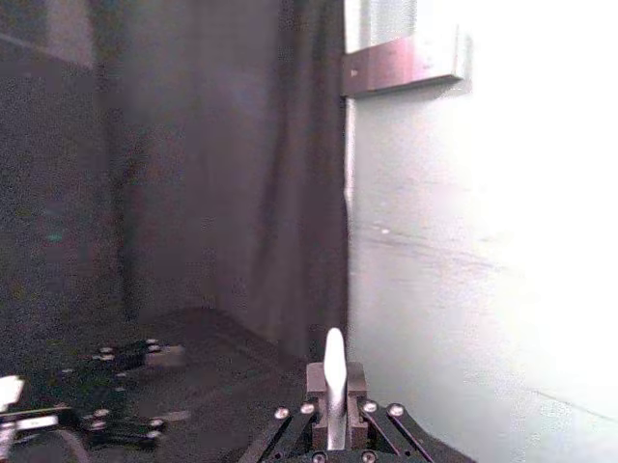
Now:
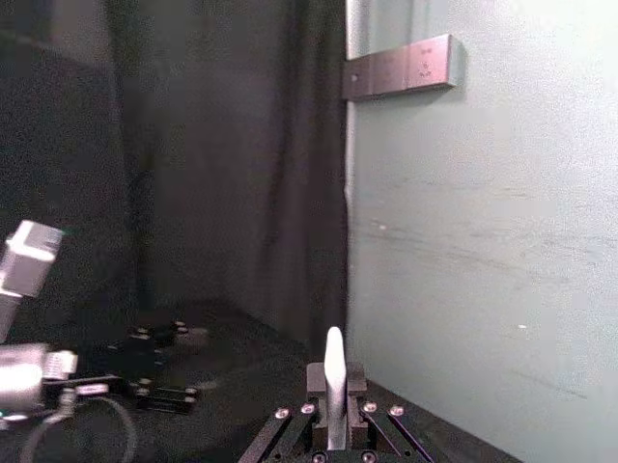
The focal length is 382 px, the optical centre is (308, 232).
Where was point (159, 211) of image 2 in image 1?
[147, 215]
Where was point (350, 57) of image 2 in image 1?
[348, 51]
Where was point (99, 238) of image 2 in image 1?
[83, 244]
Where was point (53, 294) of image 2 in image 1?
[33, 303]
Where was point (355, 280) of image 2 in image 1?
[357, 287]
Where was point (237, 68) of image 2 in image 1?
[228, 64]
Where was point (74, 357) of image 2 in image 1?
[21, 383]
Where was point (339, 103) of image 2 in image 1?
[338, 100]
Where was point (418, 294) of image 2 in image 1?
[423, 303]
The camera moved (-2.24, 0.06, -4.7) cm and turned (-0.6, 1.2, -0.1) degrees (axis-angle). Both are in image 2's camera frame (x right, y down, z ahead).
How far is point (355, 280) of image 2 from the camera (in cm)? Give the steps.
In image 1: (357, 287)
Lens distortion: small
With the camera's turn undone = (357, 287) rotated by (0.6, -1.2, 0.1) degrees = (349, 283)
Shift in x = 349 - 355 = -6 px, too small to triangulate
Estimated depth ≈ 96.1 cm
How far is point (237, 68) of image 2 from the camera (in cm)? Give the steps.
In image 1: (228, 64)
Lens distortion: small
With the camera's turn undone = (228, 64) rotated by (0.6, -1.2, 0.1) degrees = (220, 58)
Shift in x = 220 - 237 = -17 px
Pixels from centre = 220 - 308 = -88 px
Depth = (focal length * move right - pixels from centre * move ahead) / shift = (382 * (-2.24) - (-88) * (-4.7)) / (-17) = (-855.68 - 413.6) / (-17) = -1269.28 / (-17) = 74.7 cm
